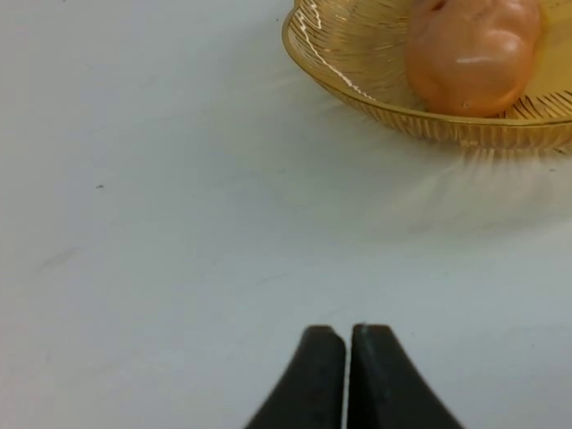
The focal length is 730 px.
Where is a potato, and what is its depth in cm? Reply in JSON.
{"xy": [473, 34], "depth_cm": 30.0}
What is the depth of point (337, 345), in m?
0.108
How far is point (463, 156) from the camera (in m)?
0.344
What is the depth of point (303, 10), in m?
0.391
